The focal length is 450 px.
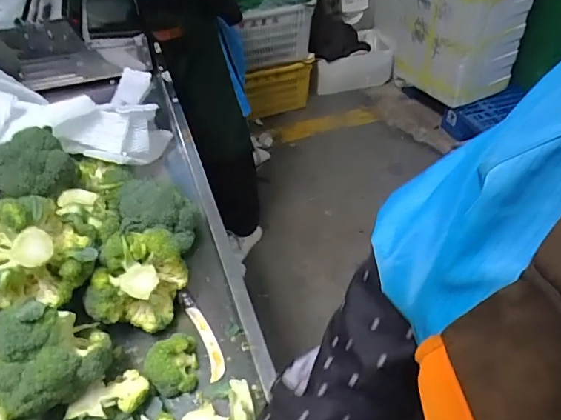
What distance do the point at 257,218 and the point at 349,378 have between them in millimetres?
1560

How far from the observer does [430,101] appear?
103.79 inches

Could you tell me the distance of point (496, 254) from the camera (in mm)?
234

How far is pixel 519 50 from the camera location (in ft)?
7.696

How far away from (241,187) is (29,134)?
1.118m

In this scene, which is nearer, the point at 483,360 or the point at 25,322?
the point at 483,360

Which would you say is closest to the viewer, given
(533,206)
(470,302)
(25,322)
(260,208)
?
(533,206)

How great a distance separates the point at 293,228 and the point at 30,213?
4.821 feet

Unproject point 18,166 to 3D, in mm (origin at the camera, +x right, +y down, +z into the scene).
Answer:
(-366, -61, 625)

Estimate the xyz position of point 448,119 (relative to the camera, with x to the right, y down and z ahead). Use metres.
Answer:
(0.931, -0.502, 2.519)

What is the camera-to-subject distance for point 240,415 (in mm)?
496

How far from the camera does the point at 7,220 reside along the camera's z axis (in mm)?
495

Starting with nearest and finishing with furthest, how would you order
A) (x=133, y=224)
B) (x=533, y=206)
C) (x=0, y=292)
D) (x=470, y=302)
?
(x=533, y=206) → (x=470, y=302) → (x=0, y=292) → (x=133, y=224)

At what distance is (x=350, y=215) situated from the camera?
2.069 meters

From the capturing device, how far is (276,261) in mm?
1831

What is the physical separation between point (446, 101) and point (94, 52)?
194.9 cm

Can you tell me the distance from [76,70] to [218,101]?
40.8 centimetres

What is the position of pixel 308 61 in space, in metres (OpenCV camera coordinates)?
(0.160, -0.849, 2.579)

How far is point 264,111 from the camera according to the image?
2592 millimetres

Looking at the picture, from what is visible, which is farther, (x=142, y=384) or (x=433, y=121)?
(x=433, y=121)

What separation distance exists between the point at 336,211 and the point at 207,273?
140.0cm

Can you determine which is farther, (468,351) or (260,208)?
(260,208)

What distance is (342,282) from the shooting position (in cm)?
183.7
